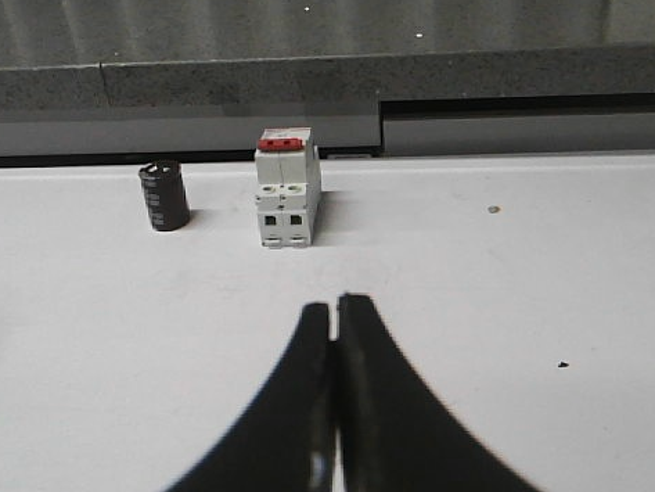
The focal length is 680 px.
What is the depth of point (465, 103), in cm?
57.4
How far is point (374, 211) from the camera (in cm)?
51.1
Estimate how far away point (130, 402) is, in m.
0.359
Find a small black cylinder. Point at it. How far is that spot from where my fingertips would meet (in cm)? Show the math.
Where the fingertips would meet: at (349, 352), depth ≈ 11.7 cm
Small black cylinder: at (159, 178), depth ≈ 48.8 cm
Ahead = object depth - fingertip depth = 48.8 - 11.7 = 37.1 cm
Right of the fingertips ≈ -12.6 cm
Down from the fingertips ≈ -2.3 cm
Straight-line distance = √(ahead² + right² + down²) = √(37.1² + (-12.6)² + (-2.3)²) = 39.2 cm
